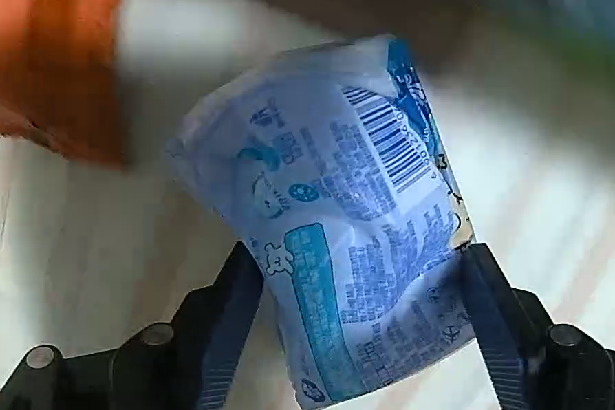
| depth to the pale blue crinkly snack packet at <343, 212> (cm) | 10 |
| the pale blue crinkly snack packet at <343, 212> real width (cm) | 5 |
